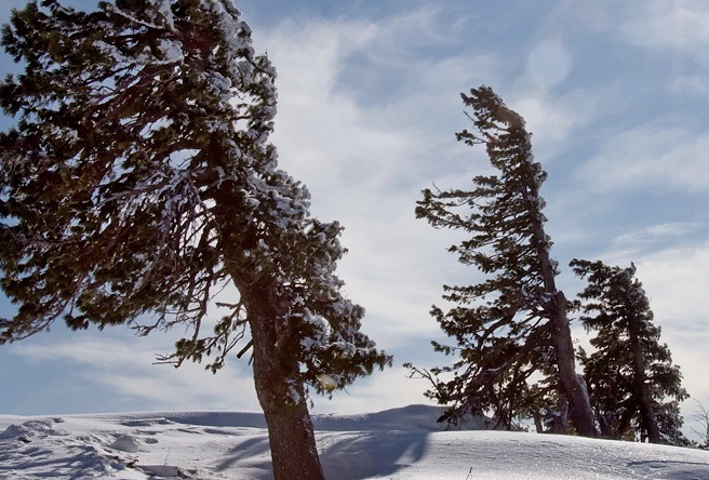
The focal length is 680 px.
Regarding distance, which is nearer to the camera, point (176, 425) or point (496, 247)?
point (176, 425)

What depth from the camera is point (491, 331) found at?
22130 millimetres

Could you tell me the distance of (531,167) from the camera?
74.2ft

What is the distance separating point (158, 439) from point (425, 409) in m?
11.9

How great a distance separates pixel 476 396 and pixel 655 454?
12315mm

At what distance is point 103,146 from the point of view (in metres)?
11.2

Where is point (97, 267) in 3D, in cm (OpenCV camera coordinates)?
(-388, 39, 1109)

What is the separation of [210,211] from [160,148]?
4.23 ft

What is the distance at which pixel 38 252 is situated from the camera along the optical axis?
10.8 metres

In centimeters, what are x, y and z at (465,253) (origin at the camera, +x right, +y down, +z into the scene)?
(382, 46, 2297)

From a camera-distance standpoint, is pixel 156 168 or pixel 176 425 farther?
pixel 176 425

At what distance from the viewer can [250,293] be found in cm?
1171

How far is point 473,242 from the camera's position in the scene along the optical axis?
22.9 meters

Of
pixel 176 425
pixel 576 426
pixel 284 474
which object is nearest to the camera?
pixel 284 474

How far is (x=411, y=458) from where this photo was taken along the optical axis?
36.3ft

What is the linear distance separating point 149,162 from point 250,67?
7.89 ft

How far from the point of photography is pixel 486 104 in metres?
24.3

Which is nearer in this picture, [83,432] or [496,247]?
[83,432]

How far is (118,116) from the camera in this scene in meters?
11.4

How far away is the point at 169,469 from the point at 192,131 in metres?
5.36

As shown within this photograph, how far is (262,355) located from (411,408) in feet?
45.9

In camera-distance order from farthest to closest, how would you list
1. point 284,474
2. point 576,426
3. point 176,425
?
1. point 576,426
2. point 176,425
3. point 284,474

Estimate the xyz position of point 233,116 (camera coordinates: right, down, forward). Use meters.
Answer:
(-2.04, -2.14, 11.89)
